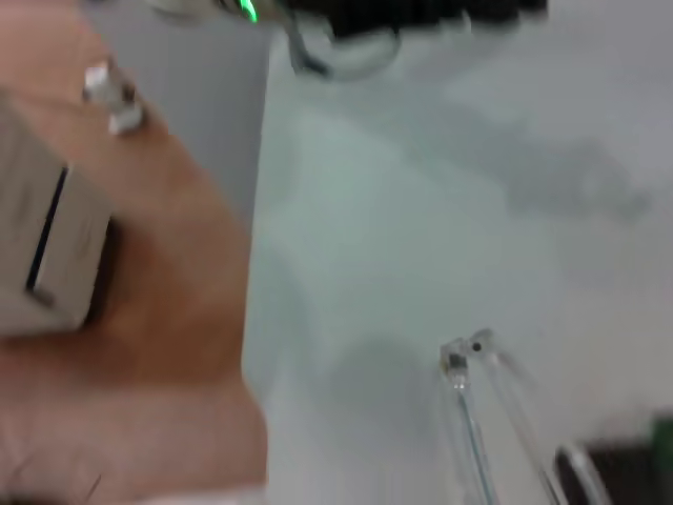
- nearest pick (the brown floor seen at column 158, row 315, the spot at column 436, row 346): the spot at column 436, row 346
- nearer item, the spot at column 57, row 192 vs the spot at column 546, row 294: the spot at column 546, row 294
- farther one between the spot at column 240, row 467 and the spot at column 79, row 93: the spot at column 79, row 93
